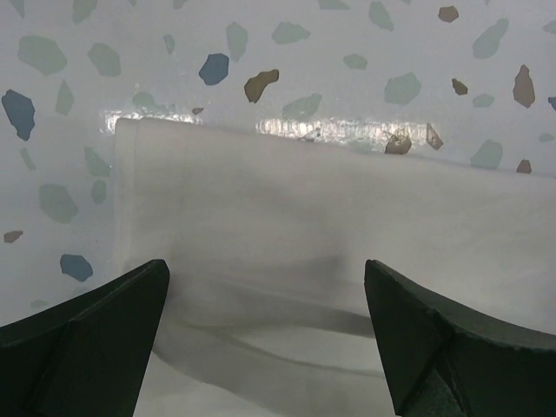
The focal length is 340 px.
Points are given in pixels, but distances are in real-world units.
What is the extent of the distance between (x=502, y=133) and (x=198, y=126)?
0.506ft

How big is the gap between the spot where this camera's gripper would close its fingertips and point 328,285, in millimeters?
41

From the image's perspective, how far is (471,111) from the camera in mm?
171

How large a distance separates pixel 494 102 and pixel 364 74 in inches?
2.77

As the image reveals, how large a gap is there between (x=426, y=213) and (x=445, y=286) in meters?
0.04

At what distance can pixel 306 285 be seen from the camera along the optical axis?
171mm

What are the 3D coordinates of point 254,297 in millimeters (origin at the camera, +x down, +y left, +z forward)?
(43, 15, 168)

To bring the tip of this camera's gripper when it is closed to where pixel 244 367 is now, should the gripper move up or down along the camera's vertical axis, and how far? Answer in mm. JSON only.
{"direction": "down", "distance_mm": 55}

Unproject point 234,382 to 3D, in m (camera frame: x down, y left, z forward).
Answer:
(0.087, 0.025, 0.170)

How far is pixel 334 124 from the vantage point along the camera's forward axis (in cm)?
16.5

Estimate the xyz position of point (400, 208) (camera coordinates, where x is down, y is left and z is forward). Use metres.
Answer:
(-0.001, -0.060, 0.172)

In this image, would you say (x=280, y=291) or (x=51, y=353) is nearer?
(x=51, y=353)

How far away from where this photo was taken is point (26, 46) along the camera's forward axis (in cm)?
14.7

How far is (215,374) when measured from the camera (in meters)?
0.17

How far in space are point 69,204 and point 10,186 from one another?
26 millimetres

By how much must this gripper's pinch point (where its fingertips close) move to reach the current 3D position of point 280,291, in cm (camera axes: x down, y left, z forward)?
(1.6, -0.6, 2.1)

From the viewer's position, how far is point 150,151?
0.515 feet

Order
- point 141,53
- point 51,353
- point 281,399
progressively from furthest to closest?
point 281,399 → point 141,53 → point 51,353

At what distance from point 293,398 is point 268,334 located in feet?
0.12

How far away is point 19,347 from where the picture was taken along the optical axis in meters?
0.06

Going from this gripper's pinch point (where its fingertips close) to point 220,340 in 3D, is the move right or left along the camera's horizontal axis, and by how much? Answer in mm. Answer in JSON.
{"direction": "left", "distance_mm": 24}

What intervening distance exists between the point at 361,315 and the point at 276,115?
0.11 metres

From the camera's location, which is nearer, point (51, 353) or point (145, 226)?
point (51, 353)

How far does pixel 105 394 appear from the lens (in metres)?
0.10

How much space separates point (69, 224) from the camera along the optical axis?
0.16 m

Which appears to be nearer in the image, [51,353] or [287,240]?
[51,353]

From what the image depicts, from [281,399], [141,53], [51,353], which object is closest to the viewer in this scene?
[51,353]
